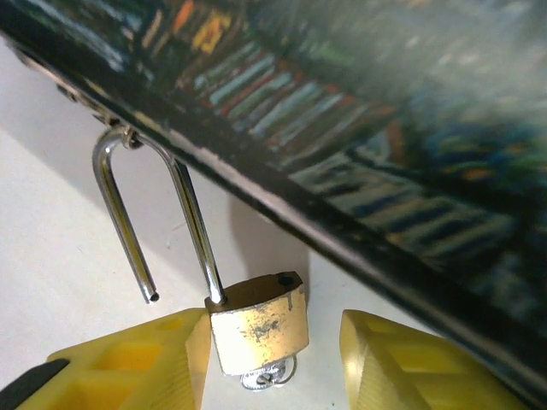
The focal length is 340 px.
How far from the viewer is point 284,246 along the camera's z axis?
122mm

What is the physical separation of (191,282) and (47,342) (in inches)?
3.02

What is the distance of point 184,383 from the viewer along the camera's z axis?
0.231ft

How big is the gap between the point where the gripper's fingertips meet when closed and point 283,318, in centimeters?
0.3

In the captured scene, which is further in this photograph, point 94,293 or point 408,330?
point 94,293

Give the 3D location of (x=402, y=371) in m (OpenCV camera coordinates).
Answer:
(0.024, 0.031, 0.061)

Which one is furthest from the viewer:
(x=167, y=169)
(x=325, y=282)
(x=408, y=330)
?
(x=167, y=169)

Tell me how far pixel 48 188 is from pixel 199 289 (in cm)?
9.0

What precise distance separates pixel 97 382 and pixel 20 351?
12.9 centimetres

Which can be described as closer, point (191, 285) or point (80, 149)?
point (191, 285)

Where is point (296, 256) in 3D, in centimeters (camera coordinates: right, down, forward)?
(0.9, 1.9, 12.0)

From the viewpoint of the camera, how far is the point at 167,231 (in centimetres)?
13.6

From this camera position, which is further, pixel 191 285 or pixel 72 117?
pixel 72 117

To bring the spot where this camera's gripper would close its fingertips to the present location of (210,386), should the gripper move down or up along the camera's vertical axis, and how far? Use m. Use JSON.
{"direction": "down", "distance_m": 0.035}

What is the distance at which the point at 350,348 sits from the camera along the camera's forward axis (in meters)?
0.084

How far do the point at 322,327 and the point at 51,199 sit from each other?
0.133 m

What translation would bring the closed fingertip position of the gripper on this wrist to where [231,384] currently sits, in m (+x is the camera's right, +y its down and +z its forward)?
(-0.016, 0.033, 0.029)

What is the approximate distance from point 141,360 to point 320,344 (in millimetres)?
63

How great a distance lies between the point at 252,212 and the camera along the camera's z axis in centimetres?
12.7

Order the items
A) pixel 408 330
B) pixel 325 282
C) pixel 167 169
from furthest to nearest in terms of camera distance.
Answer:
pixel 167 169 > pixel 325 282 > pixel 408 330

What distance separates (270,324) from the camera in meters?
0.092

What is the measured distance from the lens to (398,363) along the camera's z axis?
6.6 cm

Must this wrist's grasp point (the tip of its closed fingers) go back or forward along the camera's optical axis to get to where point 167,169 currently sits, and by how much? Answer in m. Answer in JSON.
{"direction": "forward", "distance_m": 0.045}

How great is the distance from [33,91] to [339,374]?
187mm

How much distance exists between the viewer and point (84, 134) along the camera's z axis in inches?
5.99

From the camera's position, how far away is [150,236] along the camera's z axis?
137mm

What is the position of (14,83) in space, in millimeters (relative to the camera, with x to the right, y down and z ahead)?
(-129, -61, 167)
